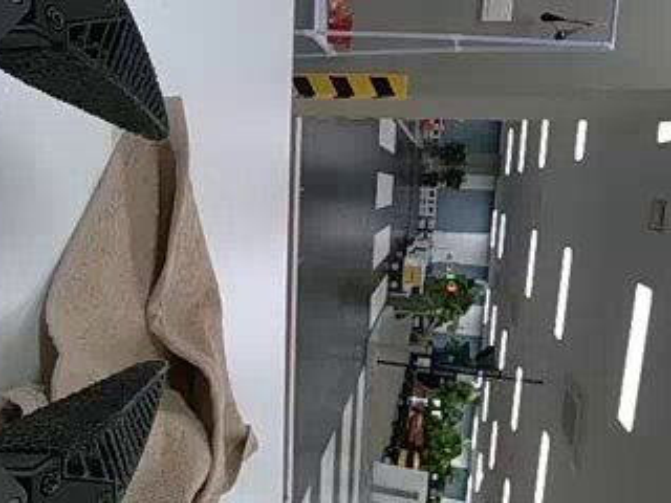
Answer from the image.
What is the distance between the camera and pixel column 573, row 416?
5286 mm.

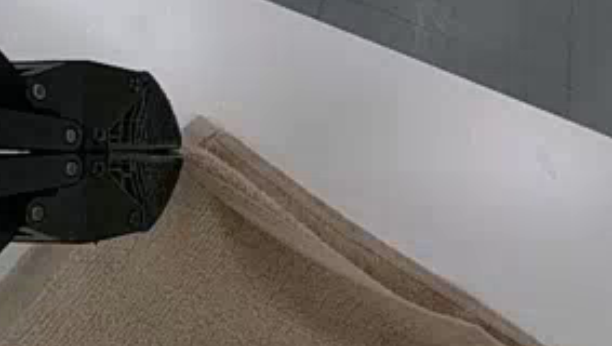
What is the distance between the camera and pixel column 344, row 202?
288 mm.

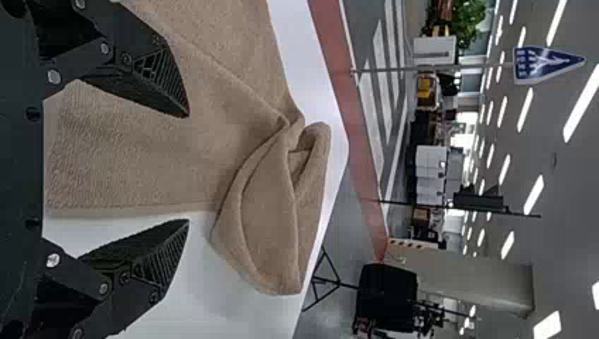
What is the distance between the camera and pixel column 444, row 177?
8274 mm.

